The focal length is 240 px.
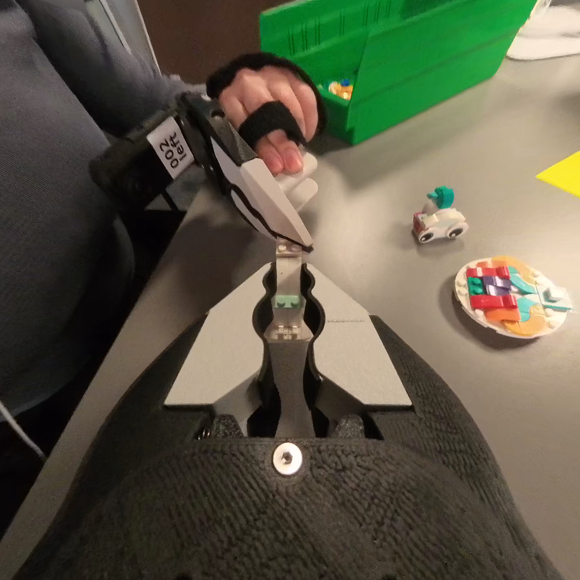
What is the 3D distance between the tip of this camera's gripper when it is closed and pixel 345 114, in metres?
0.235

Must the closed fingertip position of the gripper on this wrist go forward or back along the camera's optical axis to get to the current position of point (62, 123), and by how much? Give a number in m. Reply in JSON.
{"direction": "forward", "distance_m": 0.060}

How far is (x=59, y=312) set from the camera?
225mm

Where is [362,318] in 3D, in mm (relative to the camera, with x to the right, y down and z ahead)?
(28, 11, 94)

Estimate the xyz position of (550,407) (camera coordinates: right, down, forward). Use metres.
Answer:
(0.149, 0.068, 0.140)

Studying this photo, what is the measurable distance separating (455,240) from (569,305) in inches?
3.34

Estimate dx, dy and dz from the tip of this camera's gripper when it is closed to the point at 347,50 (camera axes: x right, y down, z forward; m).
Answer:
(0.094, -0.379, 0.245)

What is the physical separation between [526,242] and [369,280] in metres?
0.133

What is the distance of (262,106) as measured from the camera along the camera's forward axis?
0.159m

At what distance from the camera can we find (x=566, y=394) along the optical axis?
14.2 cm

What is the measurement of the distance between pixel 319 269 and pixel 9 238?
0.232 m

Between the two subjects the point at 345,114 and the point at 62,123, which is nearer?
the point at 62,123

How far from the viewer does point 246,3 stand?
1.982m

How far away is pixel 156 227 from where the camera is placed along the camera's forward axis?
1.427 feet

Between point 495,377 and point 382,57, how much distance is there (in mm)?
301

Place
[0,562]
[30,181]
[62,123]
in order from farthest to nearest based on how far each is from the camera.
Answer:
[62,123], [30,181], [0,562]

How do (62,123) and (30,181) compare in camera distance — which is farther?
(62,123)

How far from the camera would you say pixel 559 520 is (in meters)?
0.116

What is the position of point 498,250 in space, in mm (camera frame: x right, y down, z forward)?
(172, -33, 201)

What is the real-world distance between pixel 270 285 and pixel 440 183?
0.781 feet

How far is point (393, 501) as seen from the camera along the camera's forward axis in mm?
44

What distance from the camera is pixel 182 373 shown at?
0.073m

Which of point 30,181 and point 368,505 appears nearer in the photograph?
point 368,505

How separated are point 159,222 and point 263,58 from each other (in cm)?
33.6

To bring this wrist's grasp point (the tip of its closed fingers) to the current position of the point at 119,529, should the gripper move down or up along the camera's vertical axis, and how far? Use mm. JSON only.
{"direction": "down", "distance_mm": 54}

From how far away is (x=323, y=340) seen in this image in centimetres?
8.4

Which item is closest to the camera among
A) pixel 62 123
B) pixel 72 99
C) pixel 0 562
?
pixel 0 562
